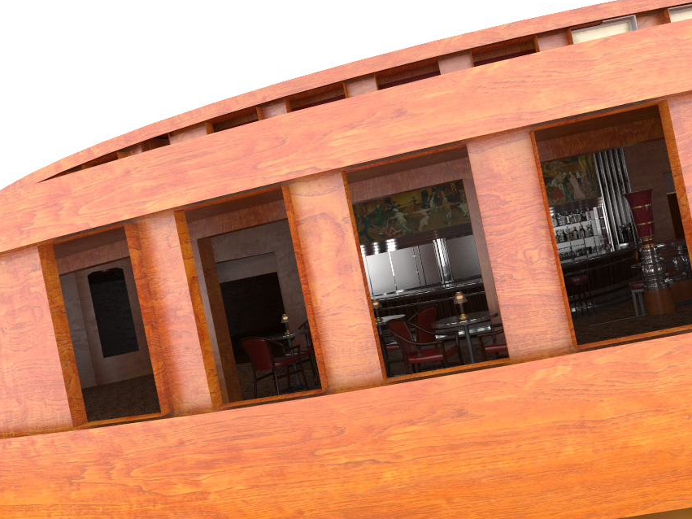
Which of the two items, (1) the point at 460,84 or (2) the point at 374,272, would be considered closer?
(1) the point at 460,84

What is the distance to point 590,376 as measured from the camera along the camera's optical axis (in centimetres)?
453

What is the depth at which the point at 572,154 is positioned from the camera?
281 inches

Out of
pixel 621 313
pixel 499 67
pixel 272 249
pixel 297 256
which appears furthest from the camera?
pixel 272 249

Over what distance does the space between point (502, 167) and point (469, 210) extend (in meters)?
2.47

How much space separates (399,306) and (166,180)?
31.8ft

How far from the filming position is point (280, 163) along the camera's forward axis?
4.84 metres

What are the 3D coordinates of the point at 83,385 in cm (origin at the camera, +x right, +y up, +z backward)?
(-543, -260, -1487)

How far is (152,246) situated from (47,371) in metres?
1.48

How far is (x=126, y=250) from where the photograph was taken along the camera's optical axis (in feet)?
28.3

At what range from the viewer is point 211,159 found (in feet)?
16.3

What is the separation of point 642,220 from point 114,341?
20.0 m

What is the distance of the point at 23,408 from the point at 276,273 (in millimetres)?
24071

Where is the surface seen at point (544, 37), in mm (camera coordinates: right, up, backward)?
(2035, 2273, -7413)

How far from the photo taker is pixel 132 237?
5.33 metres

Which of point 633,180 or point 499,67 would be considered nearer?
point 499,67

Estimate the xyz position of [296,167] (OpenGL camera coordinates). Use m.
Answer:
(-0.33, 0.61, -4.81)

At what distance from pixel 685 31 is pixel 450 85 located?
4.81 feet

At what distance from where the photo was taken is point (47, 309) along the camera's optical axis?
19.0 feet

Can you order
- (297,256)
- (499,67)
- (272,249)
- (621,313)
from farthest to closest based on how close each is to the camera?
(272,249) > (621,313) > (297,256) > (499,67)

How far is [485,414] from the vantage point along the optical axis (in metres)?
4.62

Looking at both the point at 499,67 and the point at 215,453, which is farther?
the point at 215,453

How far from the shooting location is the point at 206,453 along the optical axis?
16.7ft
